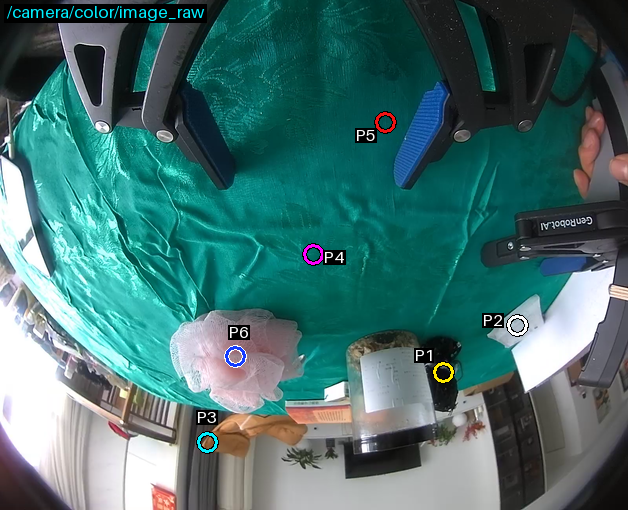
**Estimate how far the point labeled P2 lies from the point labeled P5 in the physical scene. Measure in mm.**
302 mm

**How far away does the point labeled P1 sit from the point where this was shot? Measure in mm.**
226 mm

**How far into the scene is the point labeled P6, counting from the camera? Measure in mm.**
153 mm

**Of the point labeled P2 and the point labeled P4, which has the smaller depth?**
the point labeled P4

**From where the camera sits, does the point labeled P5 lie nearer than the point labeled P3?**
yes

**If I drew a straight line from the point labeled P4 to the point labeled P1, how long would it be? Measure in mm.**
216 mm

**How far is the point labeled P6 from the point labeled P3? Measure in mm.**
2167 mm

